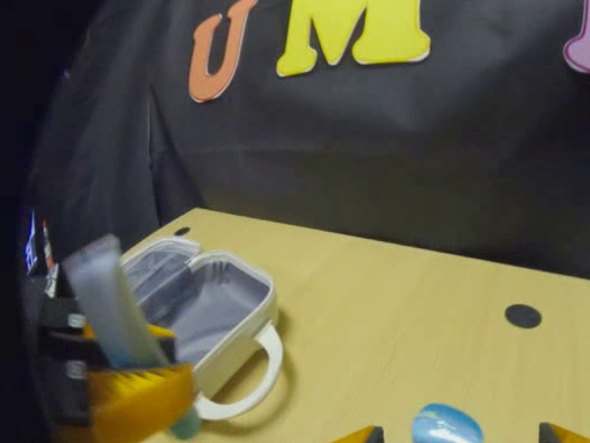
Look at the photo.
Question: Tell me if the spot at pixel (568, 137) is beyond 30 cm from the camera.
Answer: Yes

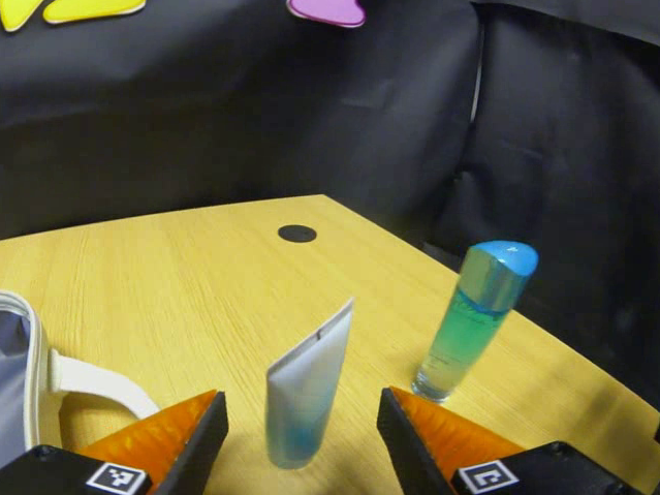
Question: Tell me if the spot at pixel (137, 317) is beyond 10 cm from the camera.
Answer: Yes

